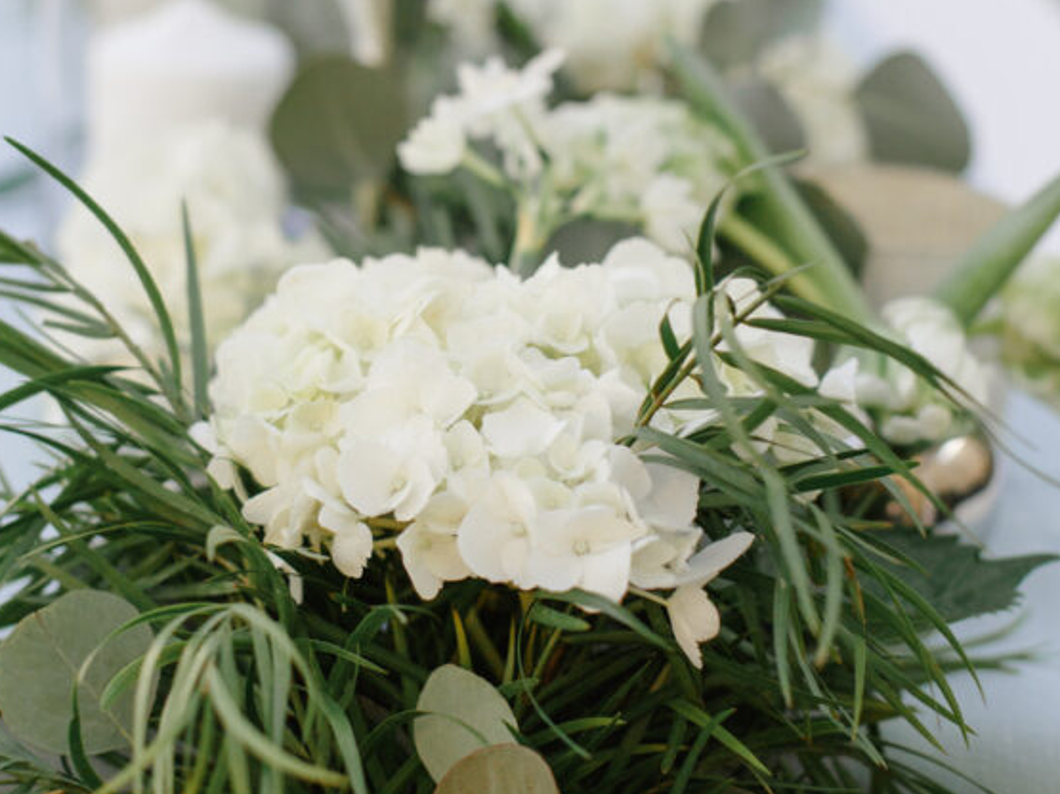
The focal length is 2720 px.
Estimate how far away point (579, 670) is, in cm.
68.3
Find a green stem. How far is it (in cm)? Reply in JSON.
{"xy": [774, 195], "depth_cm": 85.9}
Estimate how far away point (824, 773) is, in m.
0.714
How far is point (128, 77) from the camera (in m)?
1.053
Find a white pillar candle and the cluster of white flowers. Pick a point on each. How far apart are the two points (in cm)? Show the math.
White pillar candle: at (184, 71), depth ≈ 105.2 cm
Cluster of white flowers: at (466, 424), depth ≈ 65.4 cm
Offset across the image ≈ 14.4 cm
Depth offset = 105.2 - 65.4 = 39.8 cm
Straight-line distance = sqrt(offset across the image^2 + depth offset^2) = sqrt(14.4^2 + 39.8^2) = 42.3 cm
